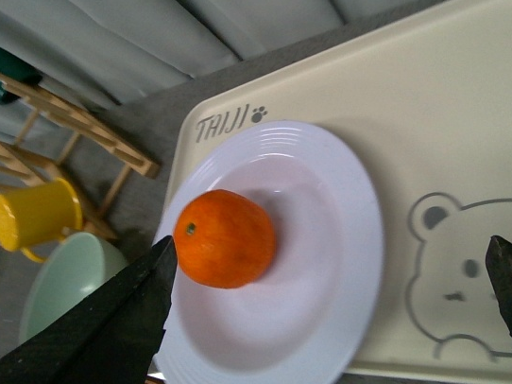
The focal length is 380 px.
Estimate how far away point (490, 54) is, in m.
0.275
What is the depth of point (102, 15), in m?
0.356
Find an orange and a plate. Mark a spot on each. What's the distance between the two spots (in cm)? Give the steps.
Orange: pixel (223, 236), depth ≈ 25.2 cm
Plate: pixel (293, 326), depth ≈ 26.4 cm
Offset in the image plane ≈ 8.1 cm
Depth offset = 26.4 − 25.2 = 1.2 cm
Straight-line distance = √(offset in the image plane² + depth offset²) = √(8.1² + 1.2²) = 8.2 cm
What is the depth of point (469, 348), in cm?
20.2
